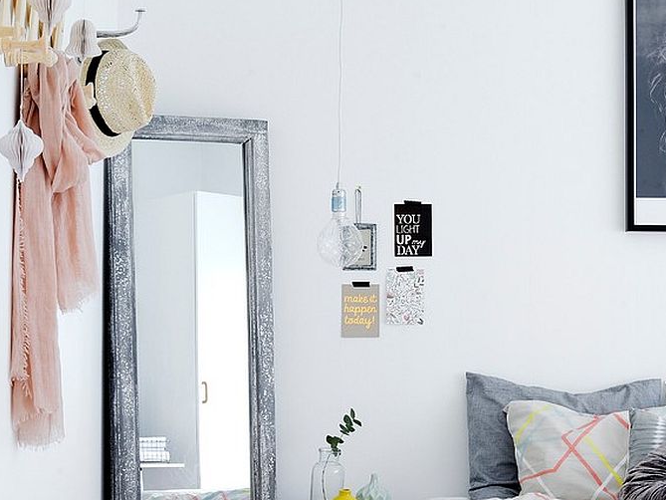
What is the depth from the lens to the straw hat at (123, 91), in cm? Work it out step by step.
Opposite edges: (102, 41), (127, 146)
Real span parallel to the image plane ≈ 26.0 cm
Span in the image = √((127 - 102)² + (146 - 41)²) = 108 px
Focal length ≈ 1140 px
Distance from the camera = focal length × real span / span in the image = 1140 × 26.0 / 108 = 274.4 cm
